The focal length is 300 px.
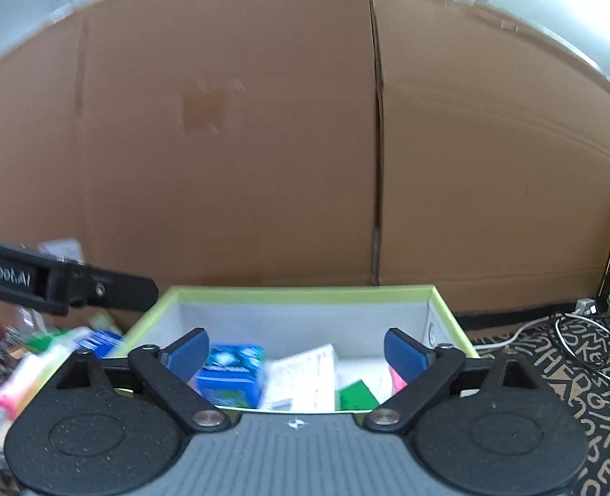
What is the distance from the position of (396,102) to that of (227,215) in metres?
0.221

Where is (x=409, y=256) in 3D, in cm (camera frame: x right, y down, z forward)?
(12.3, 0.9, 33.7)

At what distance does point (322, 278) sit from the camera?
33.8cm

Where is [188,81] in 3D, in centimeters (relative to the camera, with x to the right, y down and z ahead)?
(-12.2, -17.8, 26.4)

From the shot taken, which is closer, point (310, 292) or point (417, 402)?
point (417, 402)

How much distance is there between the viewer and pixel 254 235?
1.042 feet

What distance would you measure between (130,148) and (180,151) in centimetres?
6.2

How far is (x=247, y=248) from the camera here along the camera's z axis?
0.321 m

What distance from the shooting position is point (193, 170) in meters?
0.292

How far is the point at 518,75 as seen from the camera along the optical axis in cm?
27.6

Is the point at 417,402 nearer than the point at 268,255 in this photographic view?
Yes

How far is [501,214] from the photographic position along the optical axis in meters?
0.329

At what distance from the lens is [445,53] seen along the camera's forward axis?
0.272m

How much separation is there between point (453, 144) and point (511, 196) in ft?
0.375

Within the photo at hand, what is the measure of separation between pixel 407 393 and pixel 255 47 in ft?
1.066

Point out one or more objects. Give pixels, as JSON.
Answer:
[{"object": "patterned cloth", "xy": [548, 368]}]

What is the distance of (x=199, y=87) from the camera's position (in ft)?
0.877

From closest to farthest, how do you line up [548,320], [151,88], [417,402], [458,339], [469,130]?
[417,402] → [458,339] → [151,88] → [469,130] → [548,320]
